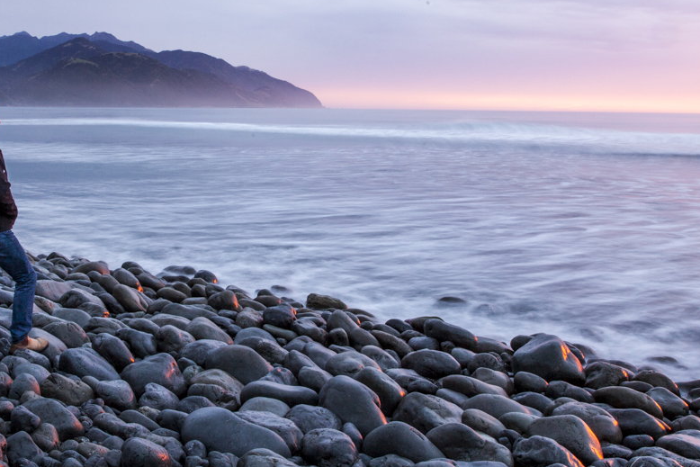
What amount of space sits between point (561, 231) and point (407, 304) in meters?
6.92

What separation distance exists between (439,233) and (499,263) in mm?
2702

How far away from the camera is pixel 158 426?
4476 millimetres

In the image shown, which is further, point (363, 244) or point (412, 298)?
point (363, 244)

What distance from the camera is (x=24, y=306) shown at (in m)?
5.00

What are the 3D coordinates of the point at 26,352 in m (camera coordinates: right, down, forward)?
(-2.31, 0.85, 4.98)

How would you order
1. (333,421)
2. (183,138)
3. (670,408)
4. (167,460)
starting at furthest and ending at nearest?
(183,138) > (670,408) > (333,421) > (167,460)

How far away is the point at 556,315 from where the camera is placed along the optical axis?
30.5 feet

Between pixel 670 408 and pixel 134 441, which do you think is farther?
pixel 670 408

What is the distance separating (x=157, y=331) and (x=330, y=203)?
42.2 ft

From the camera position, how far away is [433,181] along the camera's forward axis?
25.3 m

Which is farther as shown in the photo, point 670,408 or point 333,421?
point 670,408

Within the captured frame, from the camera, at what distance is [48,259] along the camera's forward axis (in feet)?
31.4

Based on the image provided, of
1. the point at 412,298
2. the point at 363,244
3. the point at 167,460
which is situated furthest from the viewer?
the point at 363,244

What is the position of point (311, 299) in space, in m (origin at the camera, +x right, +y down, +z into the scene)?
(-0.48, 0.78, 8.64)

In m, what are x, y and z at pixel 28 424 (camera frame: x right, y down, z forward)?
(-1.81, 1.07, 3.95)

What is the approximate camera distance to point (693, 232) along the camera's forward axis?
51.8 feet

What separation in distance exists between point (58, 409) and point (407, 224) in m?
11.9

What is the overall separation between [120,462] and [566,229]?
13073 mm

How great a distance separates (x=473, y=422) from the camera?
5.00 m

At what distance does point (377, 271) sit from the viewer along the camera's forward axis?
11.2 metres

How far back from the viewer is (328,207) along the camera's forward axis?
18.0 meters

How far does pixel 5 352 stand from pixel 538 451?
3644mm
